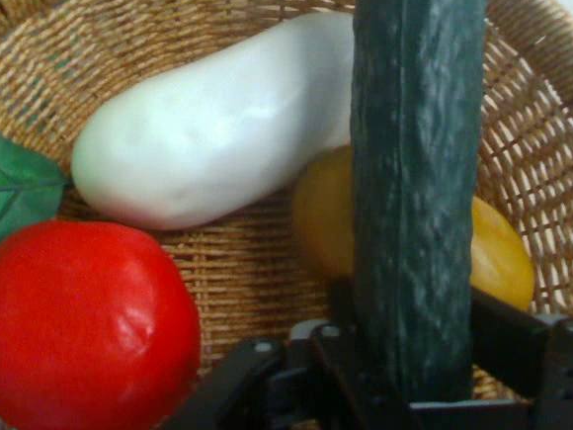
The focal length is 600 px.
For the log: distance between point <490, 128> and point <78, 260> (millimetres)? Approximately 170 millimetres
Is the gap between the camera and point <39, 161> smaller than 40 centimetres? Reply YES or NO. YES
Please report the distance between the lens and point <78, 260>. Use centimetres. Approximately 18.4 centimetres
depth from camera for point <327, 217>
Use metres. Approximately 0.207 metres
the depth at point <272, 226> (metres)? Approximately 0.257 metres
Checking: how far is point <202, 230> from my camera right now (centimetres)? Approximately 25.4 centimetres
